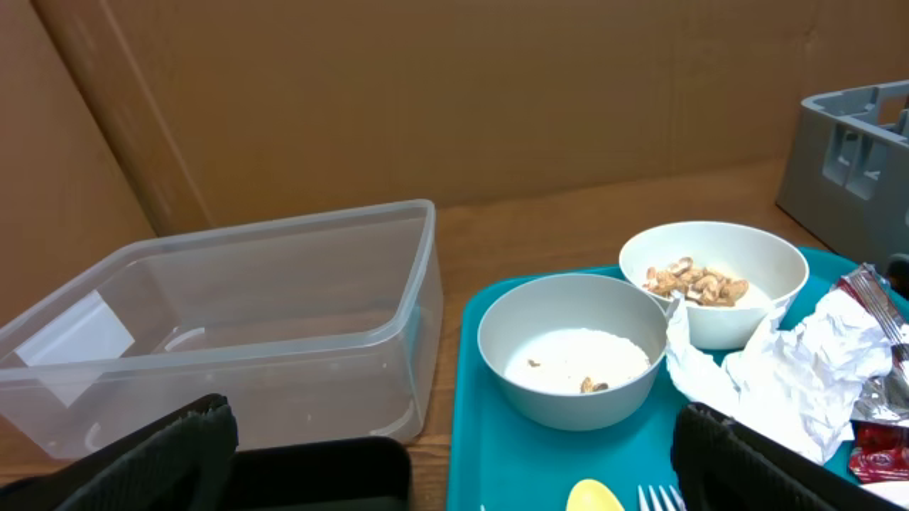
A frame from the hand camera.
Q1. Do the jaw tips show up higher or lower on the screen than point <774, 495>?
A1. higher

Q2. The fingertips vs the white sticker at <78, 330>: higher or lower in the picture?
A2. lower

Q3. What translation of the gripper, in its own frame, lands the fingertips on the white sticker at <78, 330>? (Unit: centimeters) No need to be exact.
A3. left by 32 centimeters; down by 15 centimeters; forward by 25 centimeters

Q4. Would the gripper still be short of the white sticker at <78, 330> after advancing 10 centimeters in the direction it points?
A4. yes

